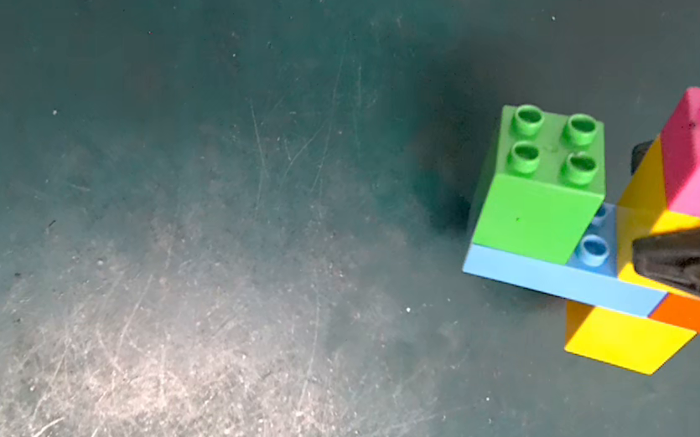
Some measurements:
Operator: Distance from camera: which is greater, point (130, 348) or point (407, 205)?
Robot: point (407, 205)
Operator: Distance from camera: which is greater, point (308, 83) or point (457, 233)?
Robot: point (457, 233)
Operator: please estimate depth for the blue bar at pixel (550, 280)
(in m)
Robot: 0.226
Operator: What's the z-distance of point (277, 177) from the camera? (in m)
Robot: 0.216
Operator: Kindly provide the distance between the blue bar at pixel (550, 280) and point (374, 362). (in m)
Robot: 0.072
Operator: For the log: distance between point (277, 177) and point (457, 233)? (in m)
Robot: 0.082
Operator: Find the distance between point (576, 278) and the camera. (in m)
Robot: 0.224
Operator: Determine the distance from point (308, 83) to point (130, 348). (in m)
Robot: 0.116
